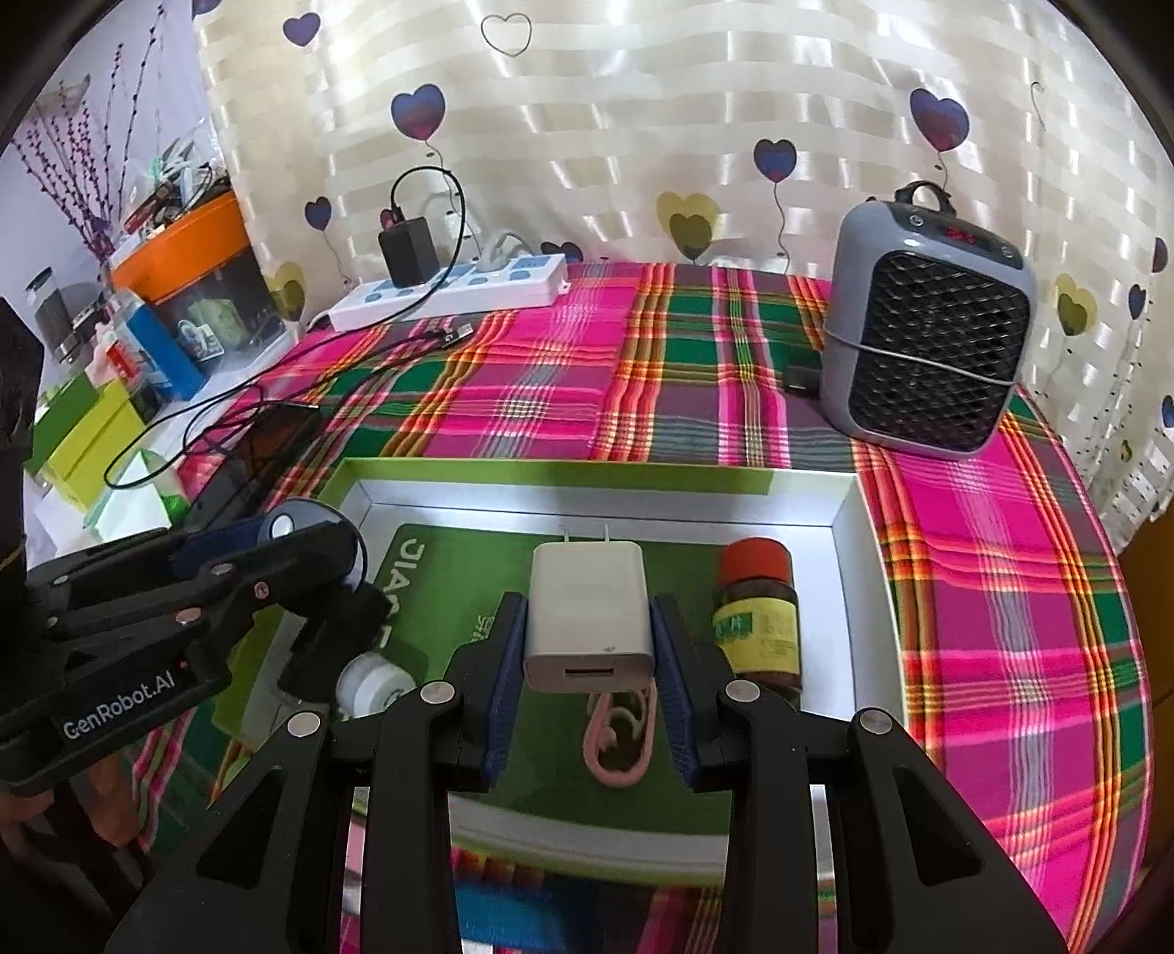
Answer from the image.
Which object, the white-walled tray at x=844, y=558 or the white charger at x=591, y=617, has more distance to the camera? white-walled tray
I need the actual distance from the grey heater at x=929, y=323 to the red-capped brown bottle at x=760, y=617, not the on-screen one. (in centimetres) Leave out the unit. 15.6
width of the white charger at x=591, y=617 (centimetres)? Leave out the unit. 3.1
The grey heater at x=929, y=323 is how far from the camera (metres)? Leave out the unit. 0.151
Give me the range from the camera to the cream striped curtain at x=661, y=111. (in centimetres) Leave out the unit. 29.2
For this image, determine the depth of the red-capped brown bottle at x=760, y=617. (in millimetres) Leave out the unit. 131
